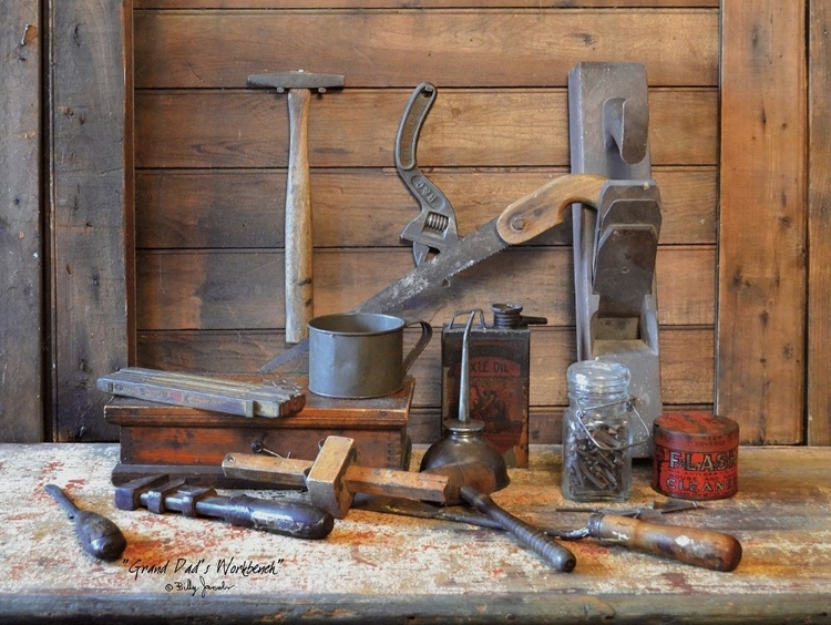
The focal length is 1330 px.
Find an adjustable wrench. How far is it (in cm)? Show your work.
Position in the image: (419, 184)
Endpoints: (417, 86), (426, 259)
Apparent size = sqrt((426 - 417)^2 + (259 - 86)^2) = 173 px
Physical size ≈ 20.2 cm
Depth = focal length * physical size / apparent size = 1330 * 20.2 / 173 = 155.3 cm
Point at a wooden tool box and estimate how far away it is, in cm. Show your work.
Position in the image: (246, 434)
Endpoints: (122, 443), (406, 426)
Apparent size = sqrt((406 - 122)^2 + (443 - 426)^2) = 285 px
Physical size ≈ 29.7 cm
Depth = focal length * physical size / apparent size = 1330 * 29.7 / 285 = 138.6 cm
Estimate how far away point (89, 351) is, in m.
1.557
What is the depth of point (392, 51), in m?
1.548
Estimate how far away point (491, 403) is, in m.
1.465
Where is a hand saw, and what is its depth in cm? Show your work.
Position in the image: (483, 244)
Endpoints: (260, 370), (649, 181)
Apparent size = sqrt((649 - 260)^2 + (370 - 181)^2) = 432 px
Physical size ≈ 48.3 cm
Depth = focal length * physical size / apparent size = 1330 * 48.3 / 432 = 148.7 cm
